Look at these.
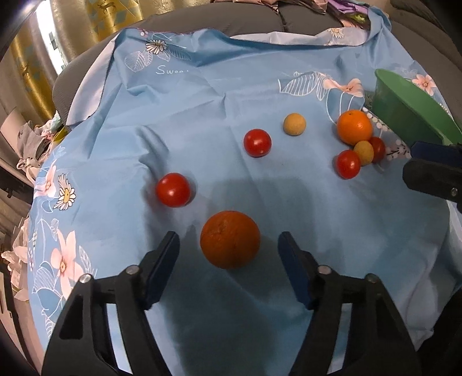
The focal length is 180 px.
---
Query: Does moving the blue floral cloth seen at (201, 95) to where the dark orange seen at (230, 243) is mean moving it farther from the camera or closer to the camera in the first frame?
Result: Closer
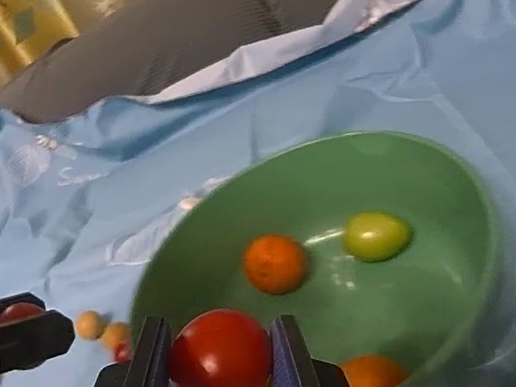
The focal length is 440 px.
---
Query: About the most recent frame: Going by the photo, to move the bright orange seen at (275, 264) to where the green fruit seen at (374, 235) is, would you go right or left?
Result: Right
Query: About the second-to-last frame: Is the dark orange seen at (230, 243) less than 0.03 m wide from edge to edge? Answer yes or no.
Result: No
